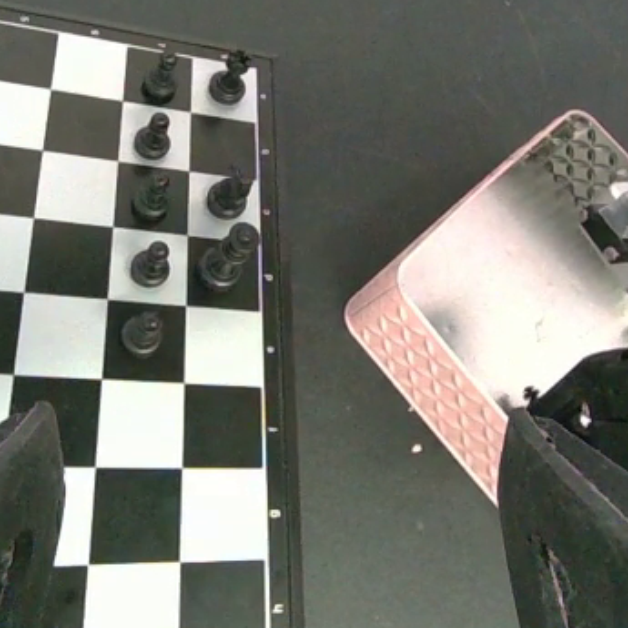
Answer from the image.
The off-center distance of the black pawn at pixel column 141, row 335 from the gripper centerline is 5.5 cm left.
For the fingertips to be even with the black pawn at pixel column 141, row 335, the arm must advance 14.8 cm.
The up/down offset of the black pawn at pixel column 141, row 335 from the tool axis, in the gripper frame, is 8.7 cm down.
